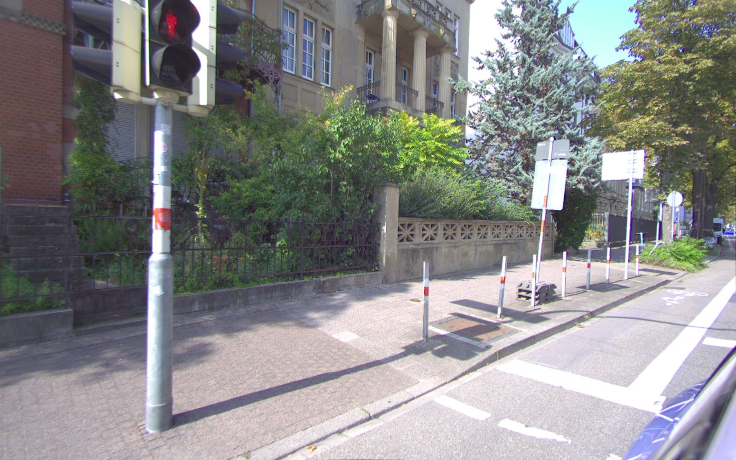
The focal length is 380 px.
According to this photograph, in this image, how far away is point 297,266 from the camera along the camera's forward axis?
6647 millimetres

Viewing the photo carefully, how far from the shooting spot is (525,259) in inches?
526

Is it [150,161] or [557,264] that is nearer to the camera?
[150,161]

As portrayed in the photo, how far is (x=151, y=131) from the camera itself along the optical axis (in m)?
10.3

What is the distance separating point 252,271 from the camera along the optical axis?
21.0ft

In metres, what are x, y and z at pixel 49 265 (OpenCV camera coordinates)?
(-5.13, 0.63, 6.22)

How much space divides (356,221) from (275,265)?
2.06 m

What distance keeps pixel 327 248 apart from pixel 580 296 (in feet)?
16.7

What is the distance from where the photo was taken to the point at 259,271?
6.48 m

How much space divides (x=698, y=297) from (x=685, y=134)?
12.3 m

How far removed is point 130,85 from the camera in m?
2.50

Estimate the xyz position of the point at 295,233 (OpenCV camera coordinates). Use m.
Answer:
(-1.16, 0.13, 6.56)

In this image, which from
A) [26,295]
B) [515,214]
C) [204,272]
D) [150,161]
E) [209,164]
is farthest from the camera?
[515,214]

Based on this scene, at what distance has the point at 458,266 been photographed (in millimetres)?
10116

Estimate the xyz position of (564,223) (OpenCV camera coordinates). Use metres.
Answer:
(9.36, -0.11, 17.65)

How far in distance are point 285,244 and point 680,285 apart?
1076 cm

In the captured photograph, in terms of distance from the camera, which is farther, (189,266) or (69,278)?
(189,266)

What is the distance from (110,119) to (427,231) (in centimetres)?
842

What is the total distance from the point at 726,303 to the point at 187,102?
1050cm

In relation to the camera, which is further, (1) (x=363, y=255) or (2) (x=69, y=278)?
(1) (x=363, y=255)

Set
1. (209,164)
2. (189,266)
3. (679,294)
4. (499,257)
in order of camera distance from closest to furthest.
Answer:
1. (189,266)
2. (209,164)
3. (679,294)
4. (499,257)

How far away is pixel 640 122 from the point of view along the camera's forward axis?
48.6 ft

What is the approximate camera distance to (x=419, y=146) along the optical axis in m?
10.9
